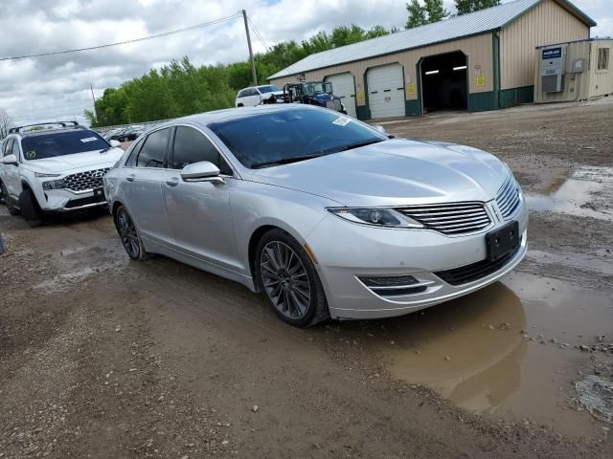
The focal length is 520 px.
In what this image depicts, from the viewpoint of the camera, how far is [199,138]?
15.2 feet

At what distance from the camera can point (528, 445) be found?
249 cm

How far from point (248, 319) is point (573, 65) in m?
23.0

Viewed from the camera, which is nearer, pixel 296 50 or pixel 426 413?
pixel 426 413

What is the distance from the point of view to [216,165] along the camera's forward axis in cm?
433

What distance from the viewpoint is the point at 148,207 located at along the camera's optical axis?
544 centimetres

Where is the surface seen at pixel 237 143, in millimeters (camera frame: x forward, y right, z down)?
(4375, -587, -725)

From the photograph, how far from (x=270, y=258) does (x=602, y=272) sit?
2.76 metres

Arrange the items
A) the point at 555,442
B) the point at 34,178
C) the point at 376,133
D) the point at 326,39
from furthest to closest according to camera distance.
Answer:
the point at 326,39, the point at 34,178, the point at 376,133, the point at 555,442

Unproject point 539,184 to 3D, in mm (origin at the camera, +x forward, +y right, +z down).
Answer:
(7680, 3460, -675)

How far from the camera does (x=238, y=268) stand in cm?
423

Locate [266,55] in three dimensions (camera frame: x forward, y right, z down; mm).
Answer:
(75188, -5774, -25252)

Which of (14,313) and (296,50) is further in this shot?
(296,50)

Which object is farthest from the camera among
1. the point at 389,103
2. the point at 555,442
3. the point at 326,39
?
the point at 326,39

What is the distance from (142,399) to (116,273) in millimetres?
3145

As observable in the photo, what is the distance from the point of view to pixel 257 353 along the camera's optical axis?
372cm

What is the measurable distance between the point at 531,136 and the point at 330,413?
464 inches

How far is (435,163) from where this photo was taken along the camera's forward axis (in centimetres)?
377

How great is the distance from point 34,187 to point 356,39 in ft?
194

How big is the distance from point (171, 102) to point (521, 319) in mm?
66465

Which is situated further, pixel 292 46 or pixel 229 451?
pixel 292 46

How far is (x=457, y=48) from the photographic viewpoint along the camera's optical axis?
2456 cm

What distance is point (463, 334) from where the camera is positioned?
359 centimetres
